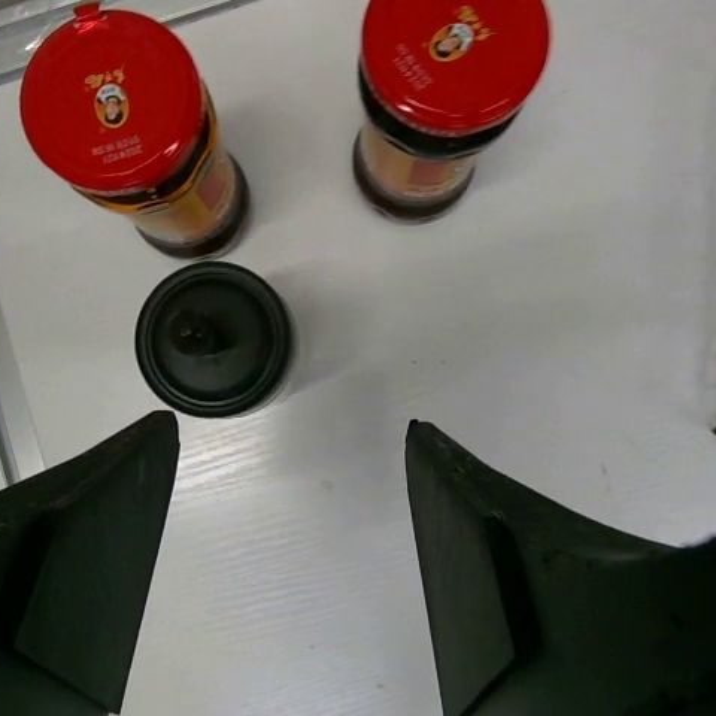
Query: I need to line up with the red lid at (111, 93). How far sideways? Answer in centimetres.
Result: 6.6 cm left
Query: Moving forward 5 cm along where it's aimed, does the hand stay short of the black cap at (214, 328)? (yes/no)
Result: yes
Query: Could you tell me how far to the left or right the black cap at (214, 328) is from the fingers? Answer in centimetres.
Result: 3.1 cm left
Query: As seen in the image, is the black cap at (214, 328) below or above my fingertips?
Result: above
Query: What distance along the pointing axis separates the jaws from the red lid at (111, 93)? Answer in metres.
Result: roughly 0.121 m
